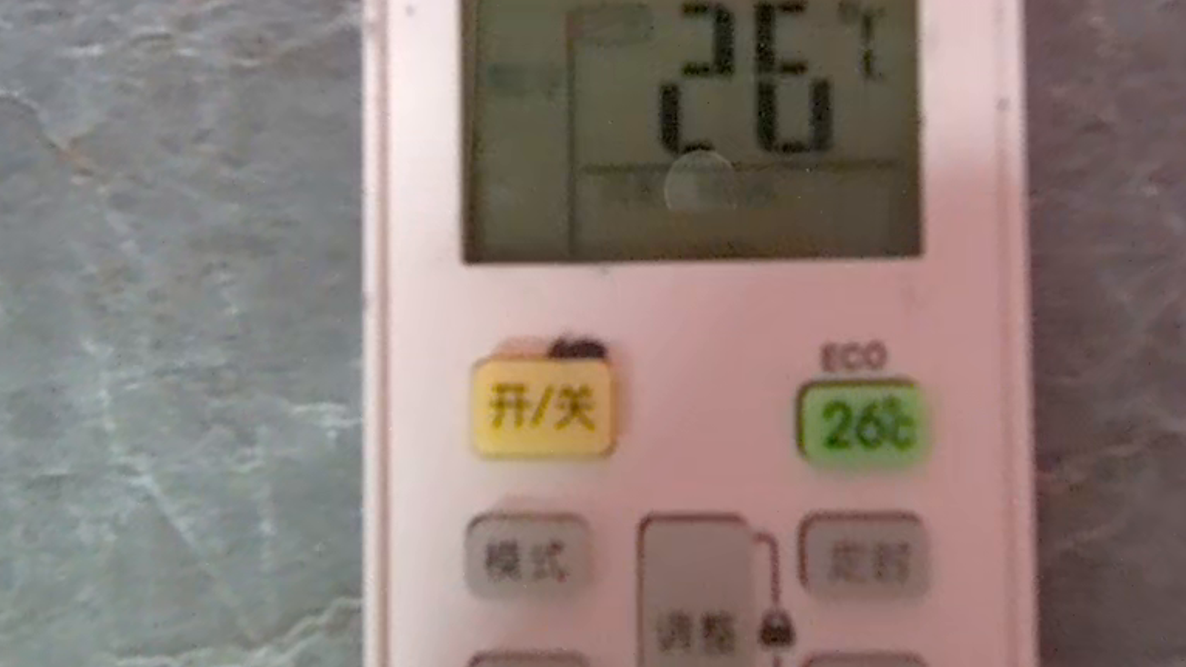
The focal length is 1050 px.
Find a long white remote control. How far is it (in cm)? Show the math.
Location: (702, 511)
Edges: (367, 486), (1030, 484)
Span in the image = √((1030 − 367)² + (486 − 484)²) = 663 px
Actual span ≈ 5.3 cm
Depth = focal length × actual span / span in the image = 1050 × 5.3 / 663 = 8.4 cm
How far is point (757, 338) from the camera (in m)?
0.084
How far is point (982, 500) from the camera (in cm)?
8.2
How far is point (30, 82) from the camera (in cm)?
10.6
